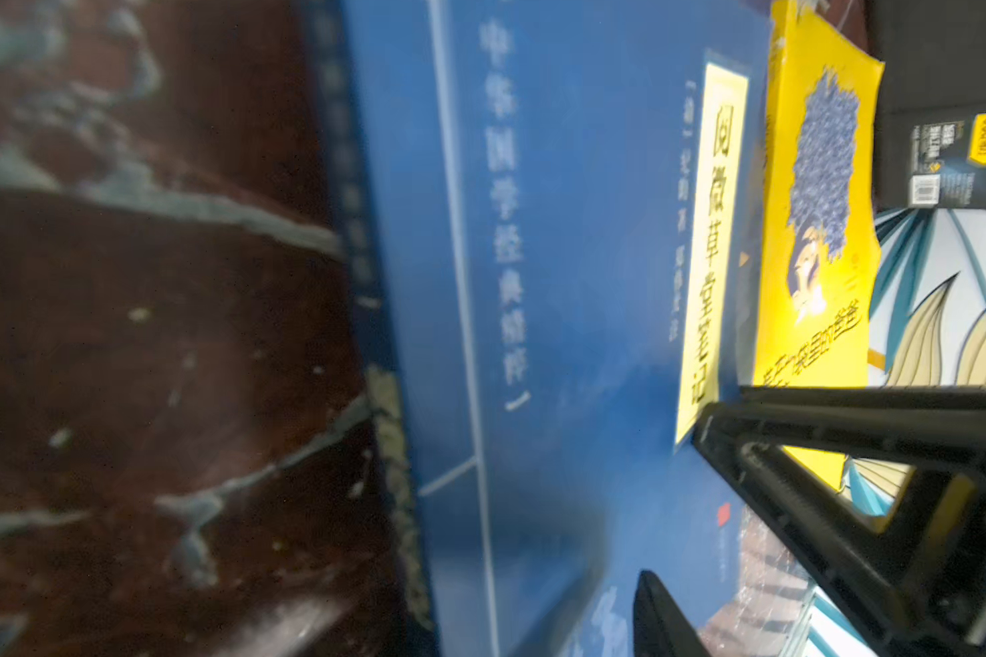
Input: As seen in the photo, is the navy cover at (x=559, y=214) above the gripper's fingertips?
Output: Yes.
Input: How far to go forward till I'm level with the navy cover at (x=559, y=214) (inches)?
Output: 0.4 in.
